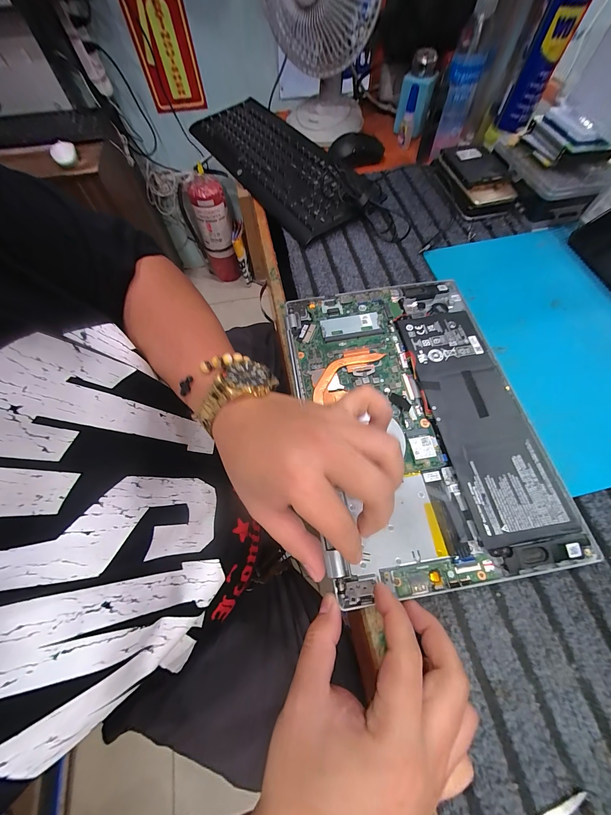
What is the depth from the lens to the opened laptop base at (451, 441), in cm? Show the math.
Opposite edges: (405, 284), (463, 590)
True size across the line of sight: about 31.7 cm
Size in the image = sqrt((463 - 405)^2 + (590 - 284)^2) = 311 px
Focal length: about 290 px
Distance from the camera = focal length * true size / size in the image = 290 * 31.7 / 311 = 29.6 cm
